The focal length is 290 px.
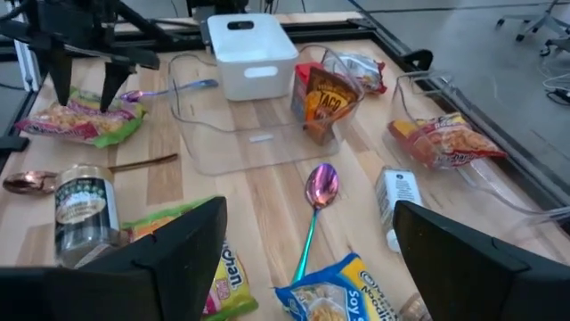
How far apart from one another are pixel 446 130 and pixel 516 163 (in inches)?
5.58

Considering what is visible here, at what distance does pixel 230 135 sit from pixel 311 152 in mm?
133

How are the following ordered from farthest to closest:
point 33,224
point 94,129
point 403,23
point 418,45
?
point 403,23, point 418,45, point 94,129, point 33,224

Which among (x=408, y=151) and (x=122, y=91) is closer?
(x=408, y=151)

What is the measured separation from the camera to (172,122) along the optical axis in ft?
1.589

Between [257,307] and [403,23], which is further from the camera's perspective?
[403,23]

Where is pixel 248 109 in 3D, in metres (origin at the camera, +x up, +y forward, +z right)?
(0.094, 0.521, -0.067)

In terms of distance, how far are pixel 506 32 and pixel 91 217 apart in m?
4.212

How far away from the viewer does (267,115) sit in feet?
1.681

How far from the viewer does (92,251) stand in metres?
0.289

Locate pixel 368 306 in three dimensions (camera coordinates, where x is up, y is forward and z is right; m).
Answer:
(-0.132, 0.263, 0.075)

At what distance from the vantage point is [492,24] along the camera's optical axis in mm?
3334

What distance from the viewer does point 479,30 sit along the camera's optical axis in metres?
3.193

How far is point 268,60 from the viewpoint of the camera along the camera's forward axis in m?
0.481

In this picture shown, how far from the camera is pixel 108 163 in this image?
415mm

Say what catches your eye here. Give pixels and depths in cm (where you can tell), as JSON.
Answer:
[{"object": "purple-bowled spoon", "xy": [318, 196], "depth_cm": 38.2}, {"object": "clear plastic tray", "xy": [254, 134]}]

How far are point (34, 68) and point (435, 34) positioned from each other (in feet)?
11.327

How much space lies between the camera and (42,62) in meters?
0.382
